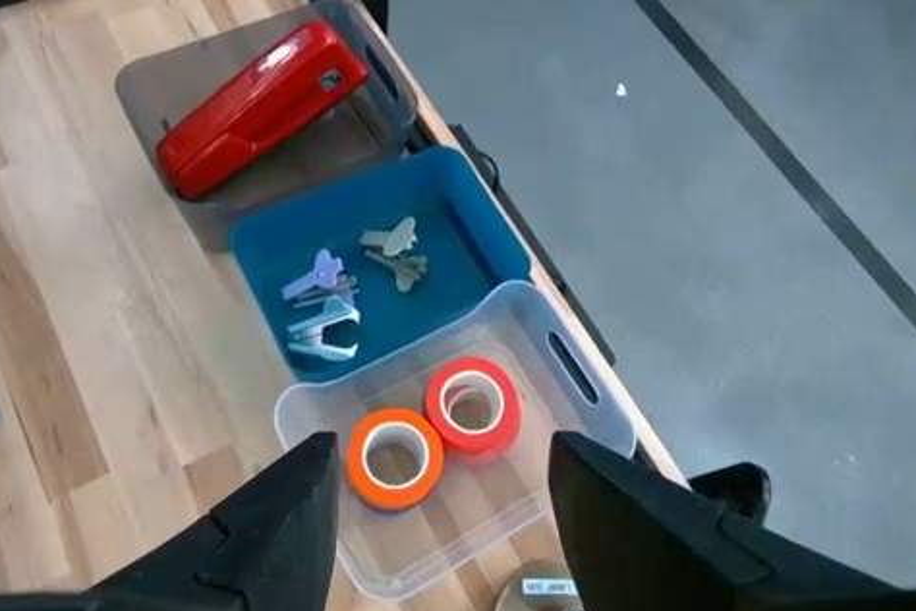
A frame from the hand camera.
Q: I need the width of the red tape roll at (470, 378). (Unit: cm) Just the number.
A: 6.2
